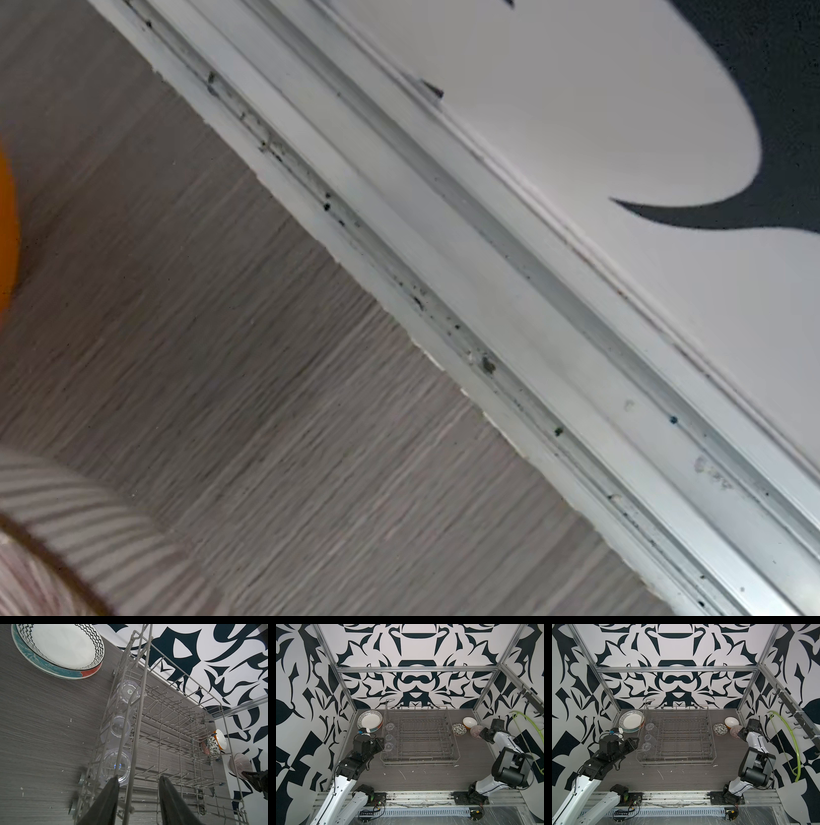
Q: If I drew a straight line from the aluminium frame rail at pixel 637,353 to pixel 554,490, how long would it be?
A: approx. 66 mm
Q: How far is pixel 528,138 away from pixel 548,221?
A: approx. 29 mm
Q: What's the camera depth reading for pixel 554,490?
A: approx. 199 mm
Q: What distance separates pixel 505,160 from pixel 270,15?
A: approx. 101 mm
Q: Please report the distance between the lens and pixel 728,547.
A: approx. 222 mm
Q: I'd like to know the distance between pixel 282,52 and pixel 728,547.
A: approx. 216 mm
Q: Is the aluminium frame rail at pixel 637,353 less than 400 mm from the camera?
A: yes
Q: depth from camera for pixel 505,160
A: approx. 244 mm
